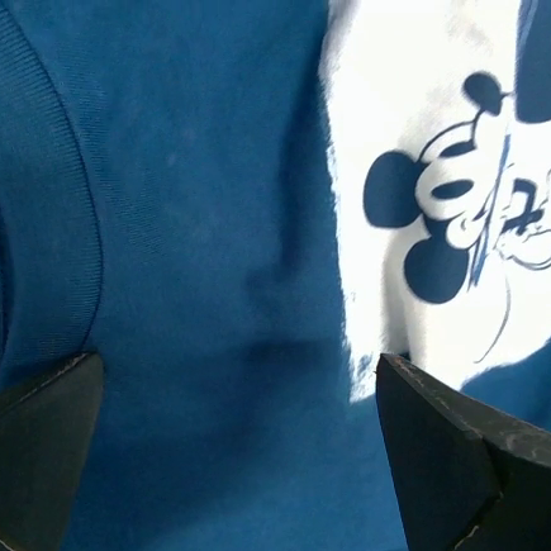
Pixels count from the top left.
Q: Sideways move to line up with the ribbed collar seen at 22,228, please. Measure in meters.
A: Left by 0.052 meters
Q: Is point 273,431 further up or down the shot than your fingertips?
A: Down
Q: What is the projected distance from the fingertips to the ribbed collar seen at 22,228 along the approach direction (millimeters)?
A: ~11 millimeters
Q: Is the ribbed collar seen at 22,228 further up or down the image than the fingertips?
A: Up
